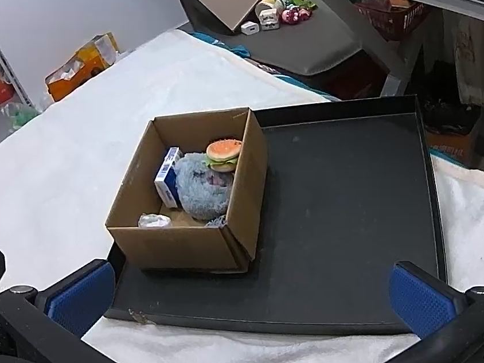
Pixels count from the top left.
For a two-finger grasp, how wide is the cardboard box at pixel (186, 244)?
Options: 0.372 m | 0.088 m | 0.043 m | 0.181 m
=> 0.181 m
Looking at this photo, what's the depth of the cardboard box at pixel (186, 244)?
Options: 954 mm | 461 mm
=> 461 mm
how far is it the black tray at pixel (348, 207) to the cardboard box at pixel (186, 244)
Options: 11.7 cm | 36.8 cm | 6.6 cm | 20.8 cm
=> 20.8 cm
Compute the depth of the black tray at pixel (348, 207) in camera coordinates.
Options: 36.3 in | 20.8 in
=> 20.8 in
